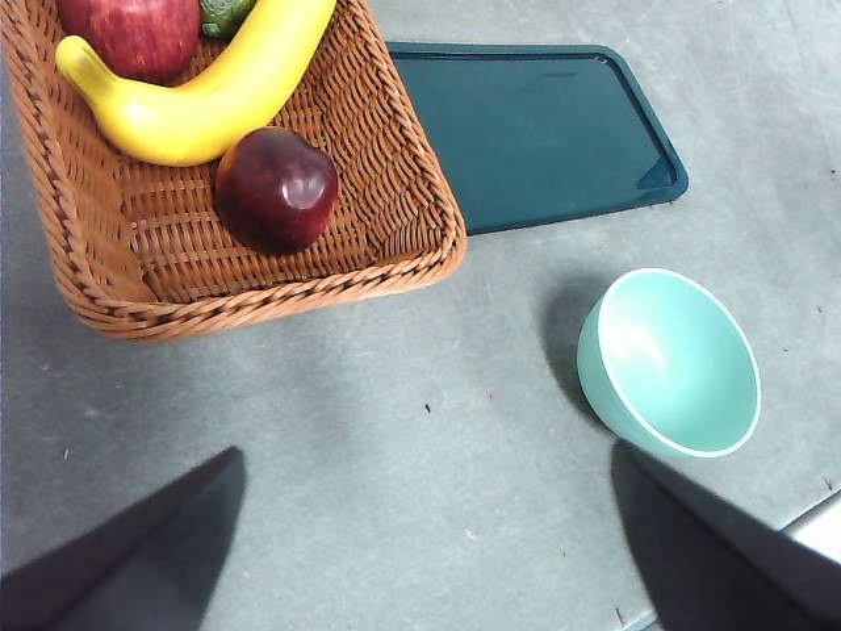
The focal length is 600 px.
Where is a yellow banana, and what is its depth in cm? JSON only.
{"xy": [181, 125], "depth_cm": 29.9}
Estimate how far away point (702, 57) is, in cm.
62.2
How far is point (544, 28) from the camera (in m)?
0.540
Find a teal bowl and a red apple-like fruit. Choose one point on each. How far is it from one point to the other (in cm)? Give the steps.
Teal bowl: pixel (666, 364), depth ~ 43.3 cm
Red apple-like fruit: pixel (276, 180), depth ~ 29.1 cm
Gap across the image ~ 26.6 cm
Depth gap = 43.3 - 29.1 = 14.2 cm
Distance = sqrt(gap across the image**2 + depth gap**2) = sqrt(26.6**2 + 14.2**2) = 30.2 cm
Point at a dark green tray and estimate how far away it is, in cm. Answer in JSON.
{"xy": [547, 134], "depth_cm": 48.0}
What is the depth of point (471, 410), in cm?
35.8
